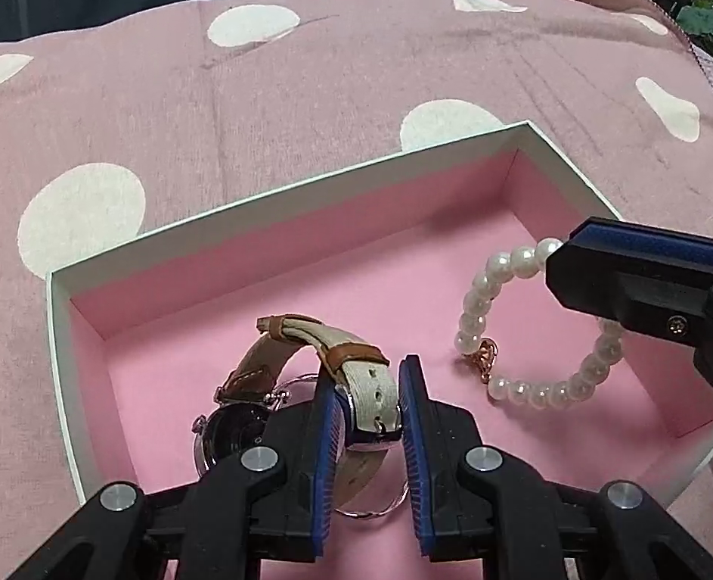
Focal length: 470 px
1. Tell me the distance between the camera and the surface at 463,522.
0.070 m from the camera.
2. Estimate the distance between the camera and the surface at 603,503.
Roughly 0.066 m from the viewpoint.
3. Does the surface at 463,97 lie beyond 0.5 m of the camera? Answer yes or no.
No
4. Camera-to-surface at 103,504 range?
About 0.065 m.
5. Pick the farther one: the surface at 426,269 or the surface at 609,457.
That would be the surface at 426,269.
